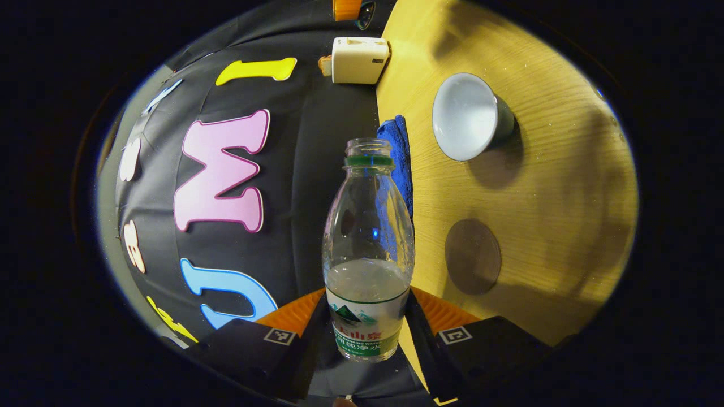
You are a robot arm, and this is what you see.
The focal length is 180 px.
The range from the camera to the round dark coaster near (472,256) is 6.7in.
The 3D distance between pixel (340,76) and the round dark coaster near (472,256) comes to 23.5in.
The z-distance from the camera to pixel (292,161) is 15.8in.
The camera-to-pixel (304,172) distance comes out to 16.1in.
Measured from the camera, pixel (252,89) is 13.9in away.
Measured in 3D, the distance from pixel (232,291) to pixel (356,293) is 17.6in.
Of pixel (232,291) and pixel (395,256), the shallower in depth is pixel (395,256).
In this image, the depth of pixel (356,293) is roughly 3.6in.
